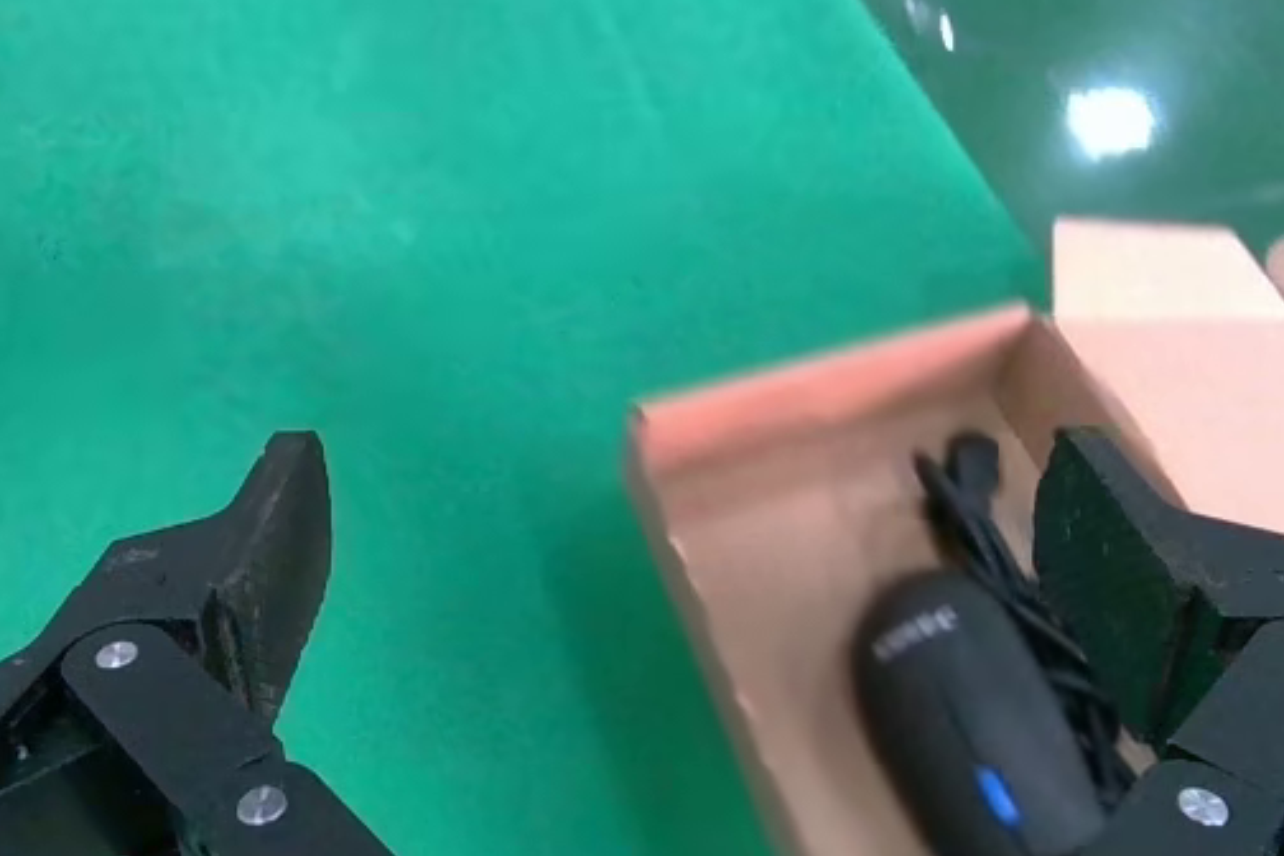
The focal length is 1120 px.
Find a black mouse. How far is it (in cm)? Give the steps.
Location: (959, 709)
Endpoints: (890, 774), (1049, 688)
Apparent size = √((1049 − 890)² + (774 − 688)²) = 181 px
Actual size ≈ 5.9 cm
Depth = focal length × actual size / apparent size = 1120 × 5.9 / 181 = 36.5 cm
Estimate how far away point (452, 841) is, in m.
0.365
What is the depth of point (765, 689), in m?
0.397
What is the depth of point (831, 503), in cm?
44.3
